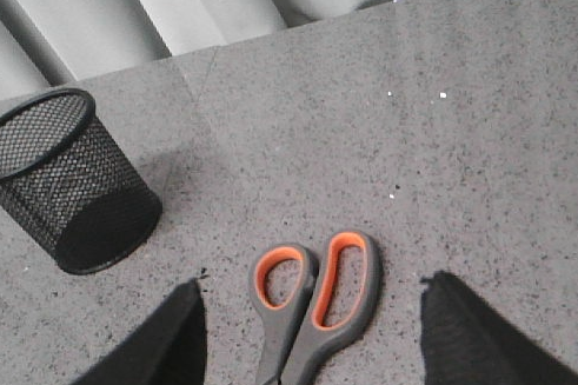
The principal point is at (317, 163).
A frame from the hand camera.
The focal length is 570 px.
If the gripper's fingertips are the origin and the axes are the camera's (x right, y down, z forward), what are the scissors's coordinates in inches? [-0.2, 2.1, 7.0]
